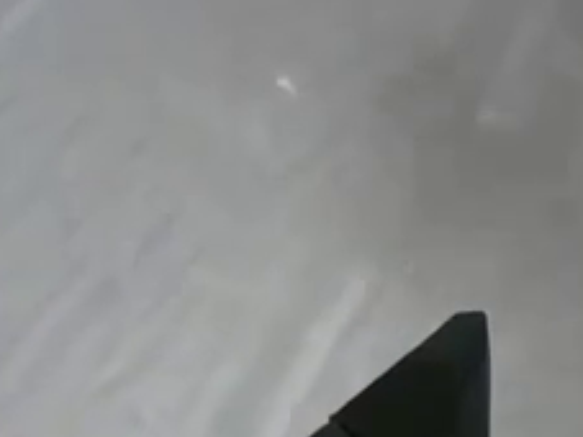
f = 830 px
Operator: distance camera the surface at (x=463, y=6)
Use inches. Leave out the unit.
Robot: 13.7
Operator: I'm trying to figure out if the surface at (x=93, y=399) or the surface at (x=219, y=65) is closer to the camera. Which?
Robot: surface at (x=93, y=399)
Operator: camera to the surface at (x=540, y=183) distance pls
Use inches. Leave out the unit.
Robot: 12.1
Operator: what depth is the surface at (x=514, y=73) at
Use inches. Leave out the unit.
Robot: 13.0
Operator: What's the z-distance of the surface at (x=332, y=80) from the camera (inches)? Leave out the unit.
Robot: 13.3
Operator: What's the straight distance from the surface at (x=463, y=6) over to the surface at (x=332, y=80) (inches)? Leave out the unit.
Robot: 2.6
